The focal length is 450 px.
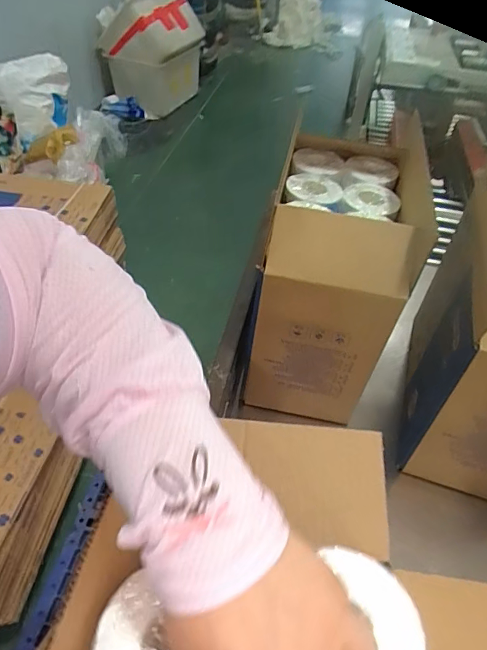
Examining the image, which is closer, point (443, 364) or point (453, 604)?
point (453, 604)

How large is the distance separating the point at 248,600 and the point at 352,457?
0.678ft

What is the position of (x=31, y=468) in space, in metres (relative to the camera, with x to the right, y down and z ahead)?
(-0.514, 0.350, 1.088)

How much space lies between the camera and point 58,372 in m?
0.239

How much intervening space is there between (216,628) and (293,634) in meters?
0.037

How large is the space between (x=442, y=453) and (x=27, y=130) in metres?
2.266

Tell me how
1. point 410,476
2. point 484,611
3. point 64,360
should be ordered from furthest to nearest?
point 410,476 → point 484,611 → point 64,360

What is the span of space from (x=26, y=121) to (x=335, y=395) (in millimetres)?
2080

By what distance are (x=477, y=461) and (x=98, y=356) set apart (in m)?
0.652

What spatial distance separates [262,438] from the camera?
0.412m

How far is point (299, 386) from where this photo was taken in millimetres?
797

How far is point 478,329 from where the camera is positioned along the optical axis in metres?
0.546

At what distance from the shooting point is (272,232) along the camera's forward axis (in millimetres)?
605

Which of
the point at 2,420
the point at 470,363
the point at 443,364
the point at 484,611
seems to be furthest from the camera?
the point at 2,420

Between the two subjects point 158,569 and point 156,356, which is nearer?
point 158,569

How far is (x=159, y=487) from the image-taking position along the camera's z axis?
0.679 feet

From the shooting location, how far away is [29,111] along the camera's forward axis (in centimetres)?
214.5

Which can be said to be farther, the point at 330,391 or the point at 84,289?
the point at 330,391

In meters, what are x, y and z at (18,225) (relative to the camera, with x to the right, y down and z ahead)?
(-0.129, -0.057, 0.256)

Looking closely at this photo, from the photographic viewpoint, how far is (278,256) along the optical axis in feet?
2.023

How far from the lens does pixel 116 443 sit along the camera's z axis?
22.1cm

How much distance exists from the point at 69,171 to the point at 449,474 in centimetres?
203.5

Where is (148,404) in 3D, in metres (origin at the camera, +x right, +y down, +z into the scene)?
(-0.048, 0.040, 0.227)
